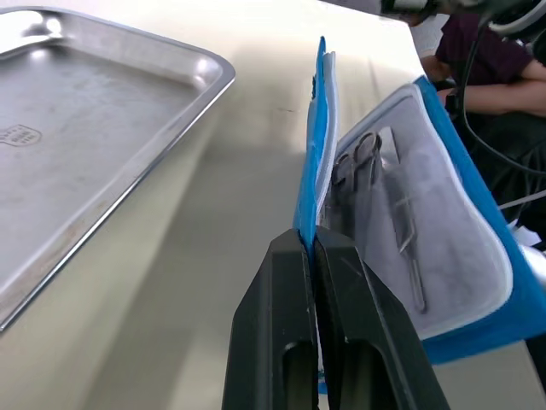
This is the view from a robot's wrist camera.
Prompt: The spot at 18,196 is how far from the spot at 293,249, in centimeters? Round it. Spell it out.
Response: Seventeen centimetres.

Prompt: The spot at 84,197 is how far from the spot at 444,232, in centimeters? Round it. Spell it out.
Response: Seventeen centimetres.

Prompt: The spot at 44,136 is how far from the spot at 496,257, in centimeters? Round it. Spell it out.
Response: Twenty-five centimetres.

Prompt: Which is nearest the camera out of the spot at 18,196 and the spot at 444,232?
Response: The spot at 444,232.

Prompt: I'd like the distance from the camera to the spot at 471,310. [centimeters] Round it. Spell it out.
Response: Ten centimetres.

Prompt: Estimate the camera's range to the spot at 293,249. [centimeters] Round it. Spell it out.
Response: Eight centimetres.

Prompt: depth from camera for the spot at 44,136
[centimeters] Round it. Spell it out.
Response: Twenty-one centimetres.

